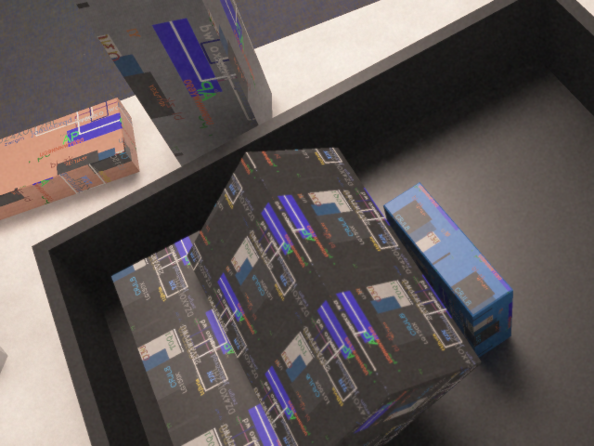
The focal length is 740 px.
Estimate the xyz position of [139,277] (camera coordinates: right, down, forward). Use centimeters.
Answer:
(-10.0, 3.4, 47.1)

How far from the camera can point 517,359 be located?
460 millimetres

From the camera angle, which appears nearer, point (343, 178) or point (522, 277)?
point (343, 178)

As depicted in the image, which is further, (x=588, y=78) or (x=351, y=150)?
(x=351, y=150)

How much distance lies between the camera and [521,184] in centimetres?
51.9

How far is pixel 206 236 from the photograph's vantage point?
0.43 metres

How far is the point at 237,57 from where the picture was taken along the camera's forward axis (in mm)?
510

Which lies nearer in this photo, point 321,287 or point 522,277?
point 321,287

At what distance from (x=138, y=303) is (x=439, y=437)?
0.661 ft

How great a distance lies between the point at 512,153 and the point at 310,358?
250mm

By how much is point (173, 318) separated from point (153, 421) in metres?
0.09

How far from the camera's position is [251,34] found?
1.56 meters

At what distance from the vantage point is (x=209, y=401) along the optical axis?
0.42 m

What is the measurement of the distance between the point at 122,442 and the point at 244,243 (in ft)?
0.47

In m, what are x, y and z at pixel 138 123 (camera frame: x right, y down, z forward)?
(-0.136, -0.086, 0.635)

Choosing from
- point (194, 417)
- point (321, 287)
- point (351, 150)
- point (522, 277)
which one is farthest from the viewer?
point (351, 150)

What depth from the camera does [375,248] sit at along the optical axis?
0.39 m

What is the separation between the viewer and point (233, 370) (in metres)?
0.43

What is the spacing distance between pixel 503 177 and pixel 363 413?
0.25m

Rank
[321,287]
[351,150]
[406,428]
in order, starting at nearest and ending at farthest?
[321,287], [406,428], [351,150]

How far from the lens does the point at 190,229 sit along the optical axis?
21.46 inches

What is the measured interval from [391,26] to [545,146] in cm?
17.5

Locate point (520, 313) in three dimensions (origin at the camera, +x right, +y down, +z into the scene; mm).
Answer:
(143, 58, 474)
